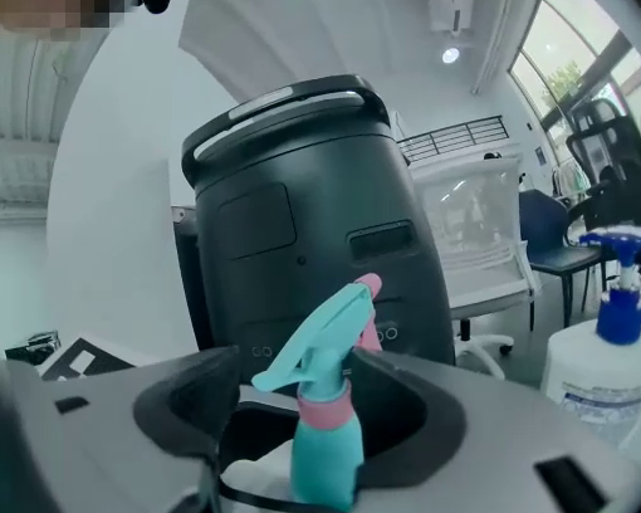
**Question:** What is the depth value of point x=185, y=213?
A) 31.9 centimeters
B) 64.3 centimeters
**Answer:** B

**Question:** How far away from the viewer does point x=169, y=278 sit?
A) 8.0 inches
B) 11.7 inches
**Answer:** B

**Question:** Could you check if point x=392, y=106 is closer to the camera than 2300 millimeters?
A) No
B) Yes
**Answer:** A

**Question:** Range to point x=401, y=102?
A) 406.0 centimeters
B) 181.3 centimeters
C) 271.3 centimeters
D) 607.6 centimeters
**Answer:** A

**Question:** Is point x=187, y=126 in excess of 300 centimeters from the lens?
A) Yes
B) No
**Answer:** B

